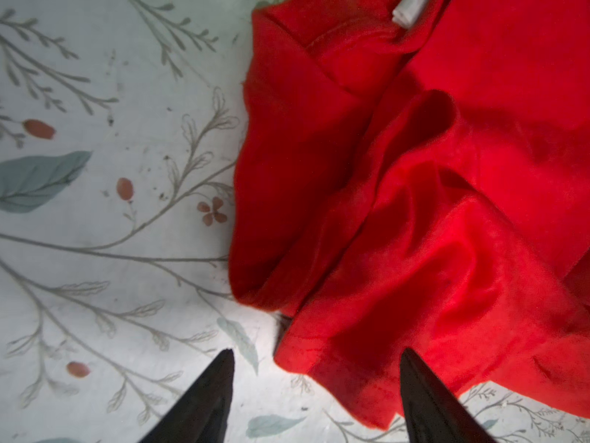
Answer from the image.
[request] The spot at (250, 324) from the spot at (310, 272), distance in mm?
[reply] around 47 millimeters
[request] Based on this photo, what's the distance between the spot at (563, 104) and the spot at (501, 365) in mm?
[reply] around 153 millimeters
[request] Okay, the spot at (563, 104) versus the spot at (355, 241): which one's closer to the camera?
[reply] the spot at (355, 241)
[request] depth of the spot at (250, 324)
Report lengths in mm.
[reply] around 125 millimeters
